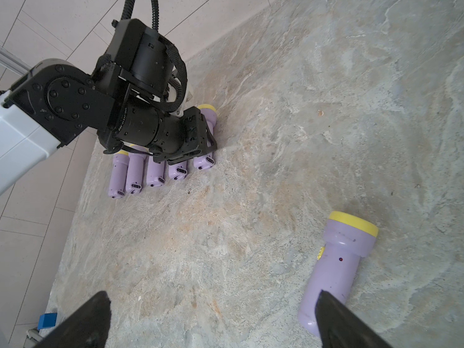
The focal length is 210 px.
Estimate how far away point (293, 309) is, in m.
0.26
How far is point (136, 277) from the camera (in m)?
0.44
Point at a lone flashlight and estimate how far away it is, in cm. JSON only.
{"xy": [338, 263], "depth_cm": 21.8}
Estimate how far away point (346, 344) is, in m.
0.07
